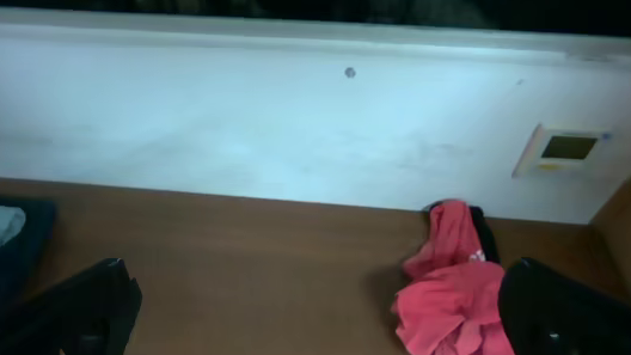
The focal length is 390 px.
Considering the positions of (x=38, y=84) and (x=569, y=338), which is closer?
(x=569, y=338)

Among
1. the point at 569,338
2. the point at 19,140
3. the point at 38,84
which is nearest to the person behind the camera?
the point at 569,338

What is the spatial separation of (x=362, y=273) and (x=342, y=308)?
0.088 m

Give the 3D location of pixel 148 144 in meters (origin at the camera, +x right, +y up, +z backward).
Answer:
(-0.345, 0.069, -0.803)

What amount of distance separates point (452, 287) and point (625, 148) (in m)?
0.421

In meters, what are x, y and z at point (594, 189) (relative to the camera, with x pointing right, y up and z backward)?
(0.563, -0.024, -0.774)

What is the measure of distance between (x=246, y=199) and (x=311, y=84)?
13.69 inches

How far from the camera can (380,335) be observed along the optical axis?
67.7 centimetres

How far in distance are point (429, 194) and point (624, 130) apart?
0.355 metres

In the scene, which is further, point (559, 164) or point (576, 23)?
point (559, 164)

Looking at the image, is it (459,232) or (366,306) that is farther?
(459,232)

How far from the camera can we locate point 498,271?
634mm

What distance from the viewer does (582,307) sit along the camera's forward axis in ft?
0.232

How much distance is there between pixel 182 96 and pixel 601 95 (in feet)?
2.357

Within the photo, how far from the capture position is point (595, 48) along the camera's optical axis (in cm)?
61.0

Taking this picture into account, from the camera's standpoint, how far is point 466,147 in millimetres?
729

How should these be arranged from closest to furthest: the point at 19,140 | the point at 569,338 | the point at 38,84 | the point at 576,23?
the point at 569,338 → the point at 576,23 → the point at 38,84 → the point at 19,140

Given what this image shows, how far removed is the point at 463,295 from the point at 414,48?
39.8 cm

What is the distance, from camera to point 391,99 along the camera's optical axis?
2.214 feet

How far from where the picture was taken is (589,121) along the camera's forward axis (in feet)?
2.191

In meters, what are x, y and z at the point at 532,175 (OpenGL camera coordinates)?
(0.428, 0.005, -0.760)

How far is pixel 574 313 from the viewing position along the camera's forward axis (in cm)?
7.3

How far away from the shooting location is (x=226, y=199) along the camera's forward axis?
90.0 cm
